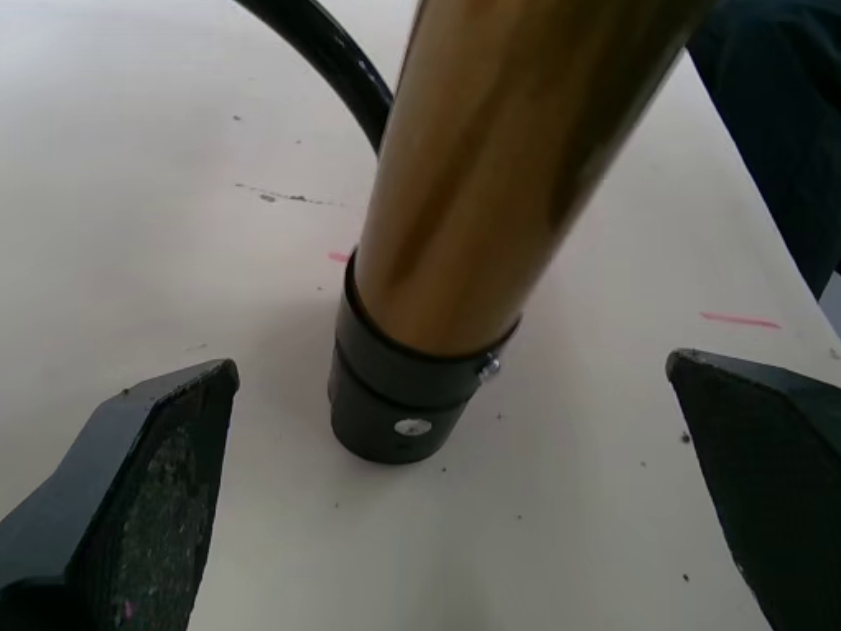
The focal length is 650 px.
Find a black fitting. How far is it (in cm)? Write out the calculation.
Position in the image: (399, 397)
Edge pixels: (336, 346), (467, 405)
Size in pixels = √((467 − 336)² + (405 − 346)²) = 144 px
Real size ≈ 2.4 cm
Distance from the camera = focal length × real size / size in pixels = 650 × 2.4 / 144 = 10.8 cm
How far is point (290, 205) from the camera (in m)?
0.164
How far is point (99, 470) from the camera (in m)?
0.065
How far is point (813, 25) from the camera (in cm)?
53.9
